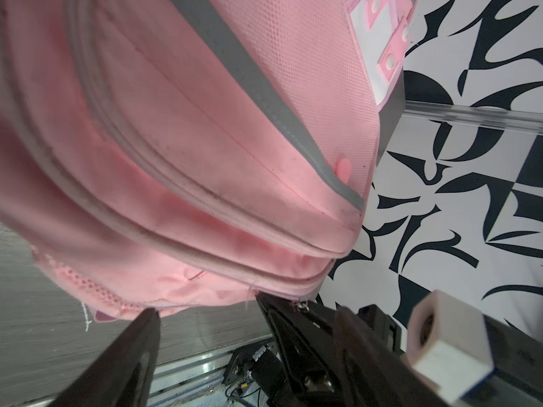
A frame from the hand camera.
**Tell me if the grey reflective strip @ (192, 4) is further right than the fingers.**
nope

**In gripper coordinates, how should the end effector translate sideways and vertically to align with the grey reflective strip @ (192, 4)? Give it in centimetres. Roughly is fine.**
The in-plane displacement from the gripper axis to the grey reflective strip @ (192, 4) amounts to 2 centimetres to the left and 11 centimetres up.

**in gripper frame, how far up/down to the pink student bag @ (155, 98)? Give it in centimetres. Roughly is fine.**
The gripper's vertical error to the pink student bag @ (155, 98), expressed in its own frame, is 8 centimetres up.

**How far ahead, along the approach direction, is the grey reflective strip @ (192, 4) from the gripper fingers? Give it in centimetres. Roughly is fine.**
About 4 centimetres along the axis.

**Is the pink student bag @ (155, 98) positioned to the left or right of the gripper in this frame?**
Going by the photo, left.

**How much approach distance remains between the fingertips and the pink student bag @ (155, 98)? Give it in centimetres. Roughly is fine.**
The pink student bag @ (155, 98) is 3 centimetres ahead.

